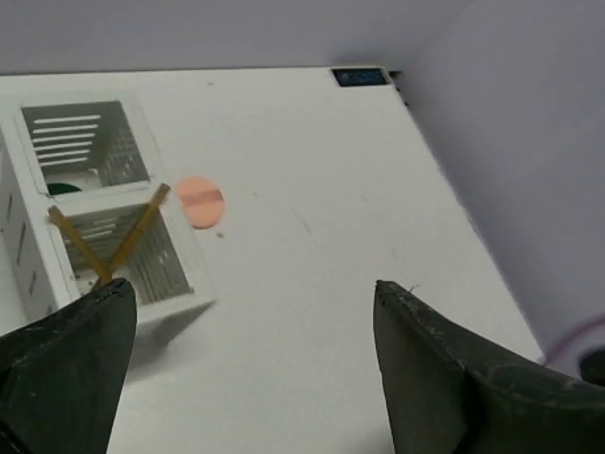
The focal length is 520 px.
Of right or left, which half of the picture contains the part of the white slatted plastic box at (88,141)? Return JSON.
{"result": "left"}
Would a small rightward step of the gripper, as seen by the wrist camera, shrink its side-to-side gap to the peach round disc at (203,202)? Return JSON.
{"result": "no"}
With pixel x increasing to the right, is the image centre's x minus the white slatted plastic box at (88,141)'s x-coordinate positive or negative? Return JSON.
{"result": "positive"}
